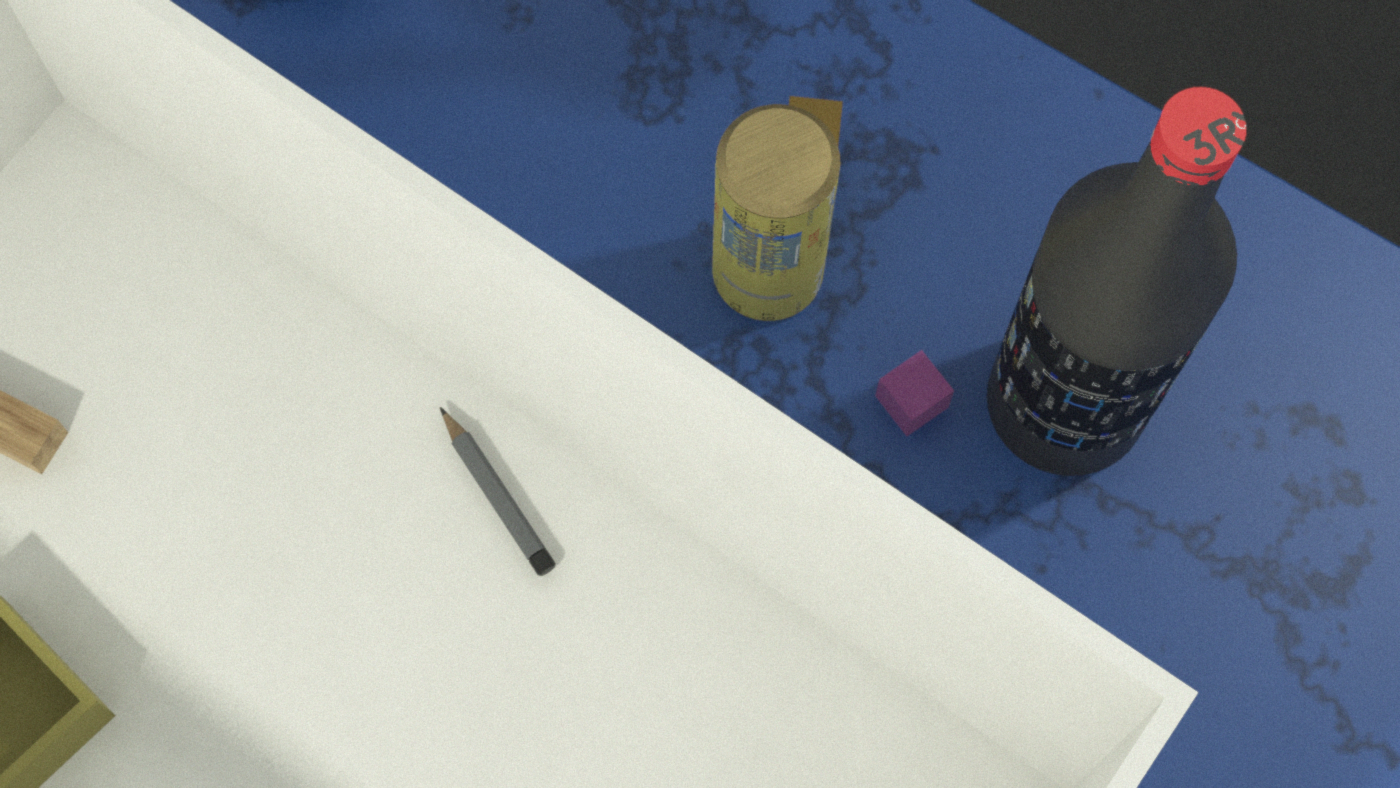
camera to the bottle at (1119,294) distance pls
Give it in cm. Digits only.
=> 89.0
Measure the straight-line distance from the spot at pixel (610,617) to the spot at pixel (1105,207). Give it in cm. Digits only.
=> 31.4
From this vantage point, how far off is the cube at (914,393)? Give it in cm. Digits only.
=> 106.7
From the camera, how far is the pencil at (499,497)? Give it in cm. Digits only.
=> 106.3
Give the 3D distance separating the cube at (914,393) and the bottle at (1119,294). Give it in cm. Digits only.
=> 19.2
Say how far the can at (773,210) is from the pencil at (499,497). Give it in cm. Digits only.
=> 19.4
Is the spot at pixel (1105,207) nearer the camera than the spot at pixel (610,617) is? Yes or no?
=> Yes
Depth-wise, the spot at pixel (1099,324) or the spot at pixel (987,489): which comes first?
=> spot at pixel (1099,324)
